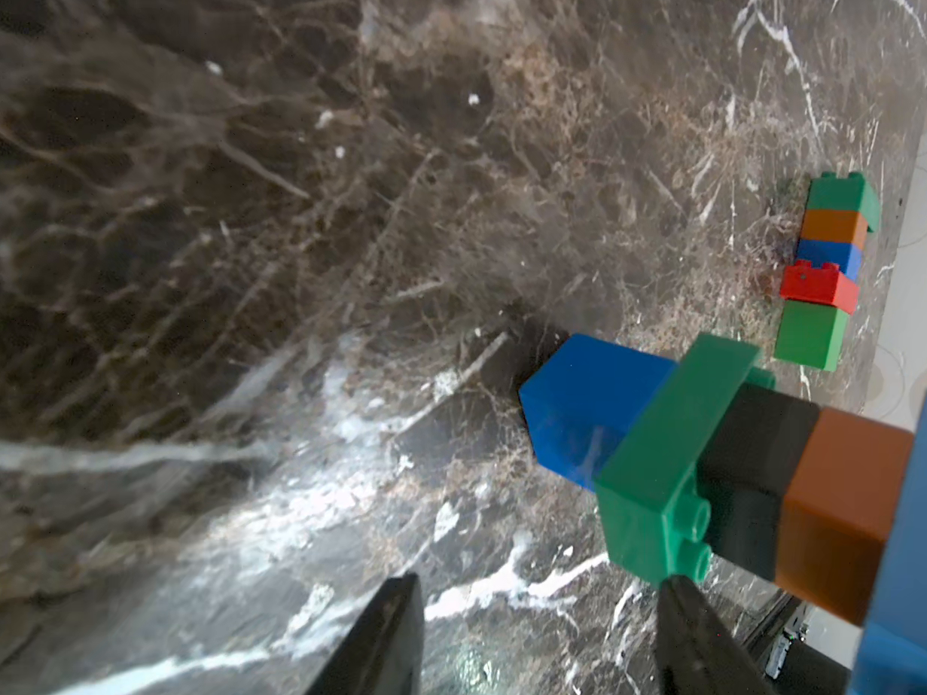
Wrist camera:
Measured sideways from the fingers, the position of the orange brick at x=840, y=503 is 6.5 cm to the right.
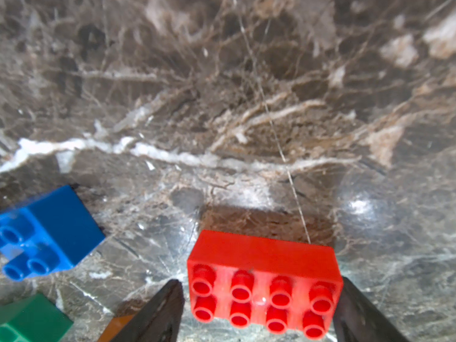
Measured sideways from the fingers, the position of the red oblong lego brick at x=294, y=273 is 1.4 cm to the right.
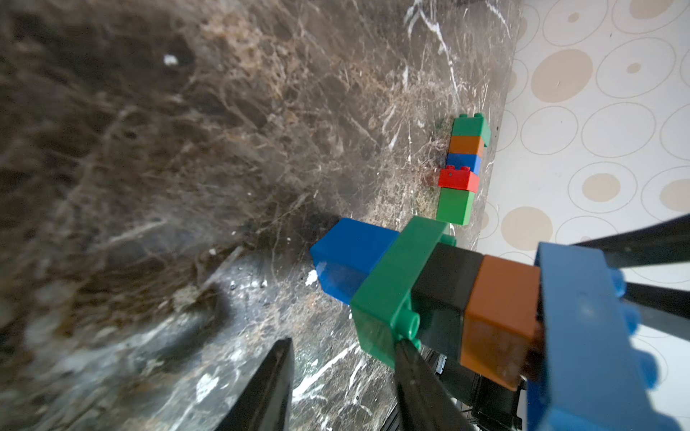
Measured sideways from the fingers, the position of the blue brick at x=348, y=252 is 0.3 cm to the right.
